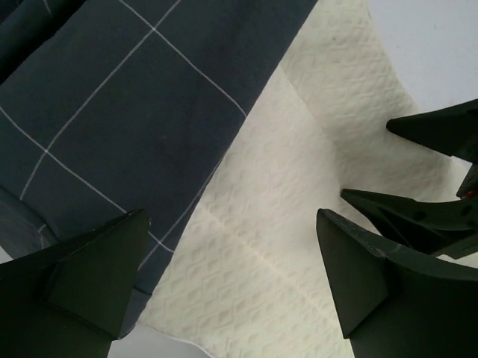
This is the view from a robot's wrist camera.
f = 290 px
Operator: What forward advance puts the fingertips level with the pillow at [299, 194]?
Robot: 2.7 inches
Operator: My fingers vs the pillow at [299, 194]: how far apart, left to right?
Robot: right by 2.2 inches
